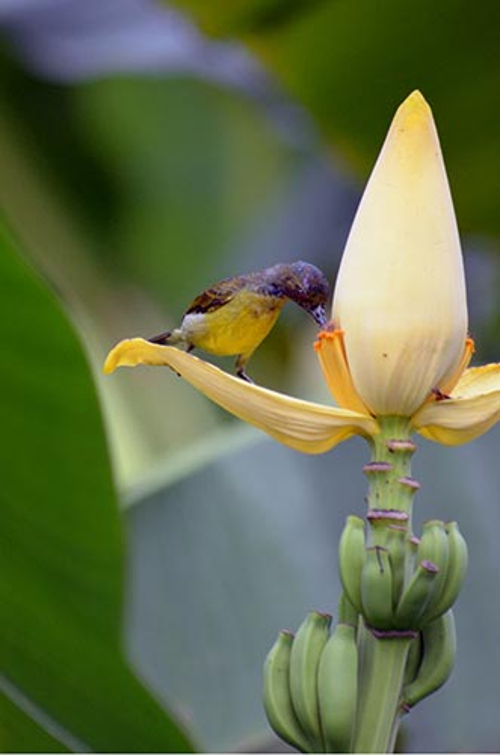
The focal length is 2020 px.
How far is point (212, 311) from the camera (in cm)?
120.6
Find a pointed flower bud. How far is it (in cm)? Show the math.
Position in the image: (404, 274)
Edges: (395, 412), (416, 92)
Apparent size = √((416 - 395)² + (412 - 92)²) = 321 px
Actual size ≈ 18.2 cm
Distance from the camera = focal length × actual size / apparent size = 2020 × 18.2 / 321 = 114.5 cm
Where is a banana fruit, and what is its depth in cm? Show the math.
Position in the image: (432, 660)
Edges: (407, 710), (452, 612)
Apparent size = √((452 - 407)² + (710 - 612)²) = 108 px
Actual size ≈ 6.2 cm
Distance from the camera = focal length × actual size / apparent size = 2020 × 6.2 / 108 = 116.0 cm
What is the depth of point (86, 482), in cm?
152.6
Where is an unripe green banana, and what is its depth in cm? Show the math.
Position in the image: (308, 674)
Edges: (310, 612), (313, 751)
Apparent size = √((313 - 310)² + (751 - 612)²) = 139 px
Actual size ≈ 8.2 cm
Distance from the camera = focal length × actual size / apparent size = 2020 × 8.2 / 139 = 119.2 cm
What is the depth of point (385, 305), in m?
1.150
